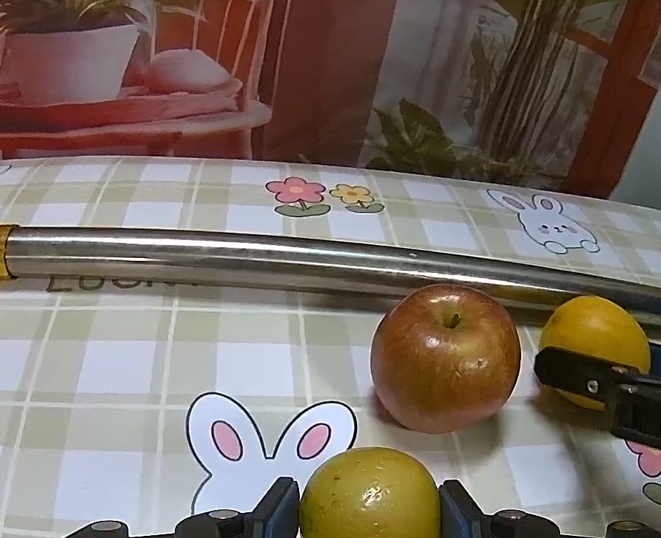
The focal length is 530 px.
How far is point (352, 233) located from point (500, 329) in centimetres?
15.3

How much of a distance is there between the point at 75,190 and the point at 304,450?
0.25 m

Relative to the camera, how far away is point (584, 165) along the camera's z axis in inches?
26.18

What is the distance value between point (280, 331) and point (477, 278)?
11.0cm

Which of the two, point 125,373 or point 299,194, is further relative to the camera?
point 299,194

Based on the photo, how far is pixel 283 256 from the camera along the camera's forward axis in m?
0.28

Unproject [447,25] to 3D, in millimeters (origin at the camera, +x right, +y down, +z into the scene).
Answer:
(121, -272, 535)

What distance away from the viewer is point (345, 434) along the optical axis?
0.735ft

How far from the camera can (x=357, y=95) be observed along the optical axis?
1.907 ft

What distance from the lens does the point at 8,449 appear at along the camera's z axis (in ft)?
0.62

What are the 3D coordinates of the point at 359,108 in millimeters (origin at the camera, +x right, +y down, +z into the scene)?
(31, -185, 593)

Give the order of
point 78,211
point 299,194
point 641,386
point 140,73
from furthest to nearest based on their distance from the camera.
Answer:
point 140,73, point 299,194, point 78,211, point 641,386

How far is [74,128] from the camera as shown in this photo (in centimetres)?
52.5

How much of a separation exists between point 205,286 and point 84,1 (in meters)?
0.37

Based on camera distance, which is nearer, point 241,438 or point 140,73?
point 241,438

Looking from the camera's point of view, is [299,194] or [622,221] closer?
[299,194]

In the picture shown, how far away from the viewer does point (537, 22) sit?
1.765ft

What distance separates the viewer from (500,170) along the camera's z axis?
66.4 cm

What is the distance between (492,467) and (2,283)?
0.28 meters

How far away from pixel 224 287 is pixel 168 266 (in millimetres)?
33

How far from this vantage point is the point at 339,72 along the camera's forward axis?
1.842ft

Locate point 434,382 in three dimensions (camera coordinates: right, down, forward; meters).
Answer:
(0.040, 0.043, 0.199)

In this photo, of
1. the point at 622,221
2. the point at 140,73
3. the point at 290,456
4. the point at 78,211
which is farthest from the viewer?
the point at 140,73
